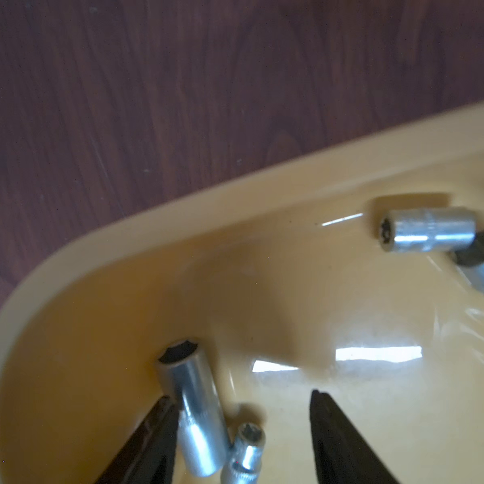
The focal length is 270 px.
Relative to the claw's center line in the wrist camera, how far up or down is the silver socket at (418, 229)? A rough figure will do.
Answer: It's 5cm up.
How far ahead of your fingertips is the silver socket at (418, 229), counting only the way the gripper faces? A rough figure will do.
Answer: Roughly 2cm ahead of the tips.
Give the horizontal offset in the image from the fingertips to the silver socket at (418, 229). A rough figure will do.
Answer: Roughly 6cm to the right for the silver socket at (418, 229).
